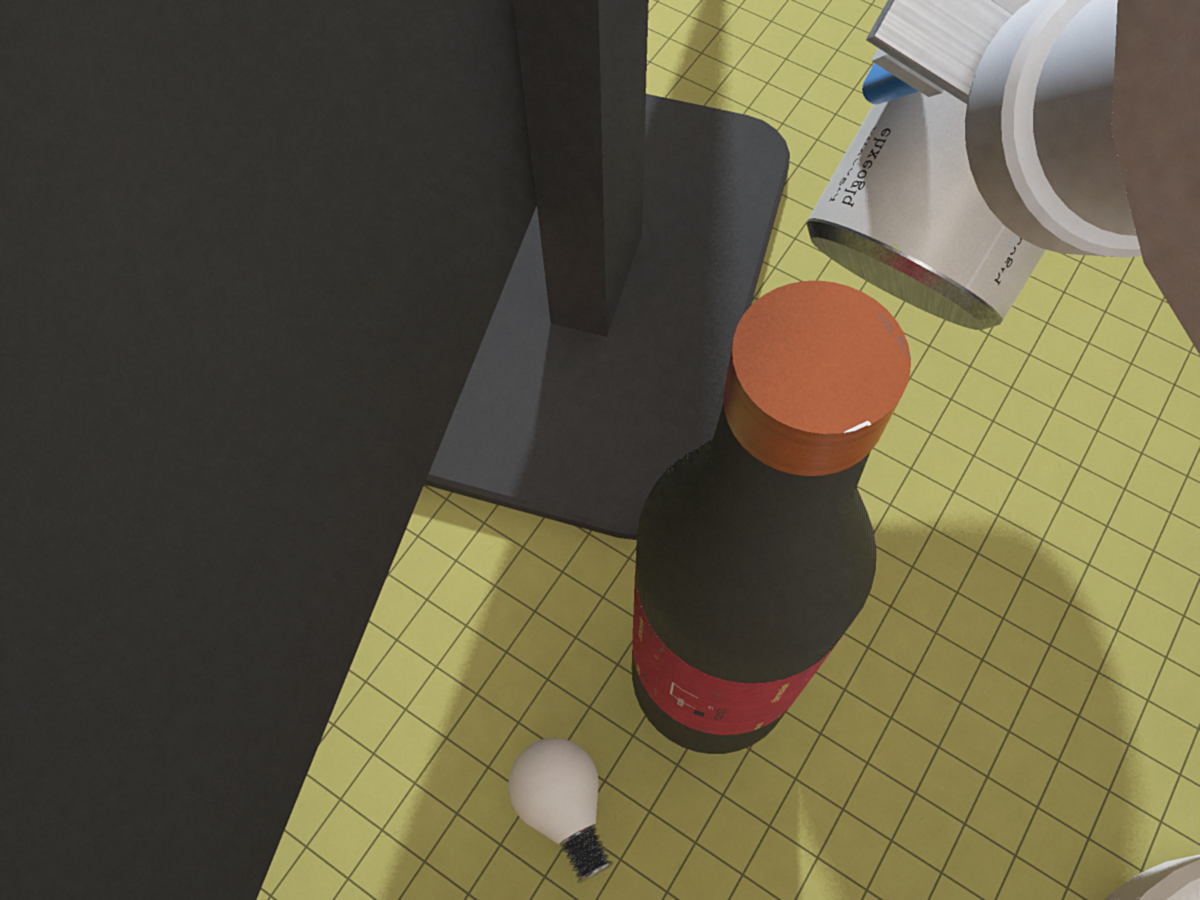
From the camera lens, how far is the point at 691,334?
0.433 metres

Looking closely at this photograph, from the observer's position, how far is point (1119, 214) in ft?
0.788

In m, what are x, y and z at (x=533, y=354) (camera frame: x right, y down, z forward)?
(-0.028, -0.040, 0.431)

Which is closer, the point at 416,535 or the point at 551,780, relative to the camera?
the point at 551,780

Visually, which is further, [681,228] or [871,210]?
[681,228]

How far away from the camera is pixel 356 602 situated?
0.958 ft

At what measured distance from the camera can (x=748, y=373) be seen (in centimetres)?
17.2

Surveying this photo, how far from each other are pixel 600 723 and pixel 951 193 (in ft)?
0.712

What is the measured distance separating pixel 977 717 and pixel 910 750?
2.8cm

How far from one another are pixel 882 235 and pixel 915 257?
0.012 m

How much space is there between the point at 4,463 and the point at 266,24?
0.278ft

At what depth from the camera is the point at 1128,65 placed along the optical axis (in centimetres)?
16.6

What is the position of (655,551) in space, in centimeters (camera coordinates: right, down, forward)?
(1.3, 2.4, 24.6)

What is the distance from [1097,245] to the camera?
0.865 feet

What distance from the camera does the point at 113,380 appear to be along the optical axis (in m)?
0.157

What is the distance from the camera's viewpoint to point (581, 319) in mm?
427

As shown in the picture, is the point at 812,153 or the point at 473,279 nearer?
the point at 473,279
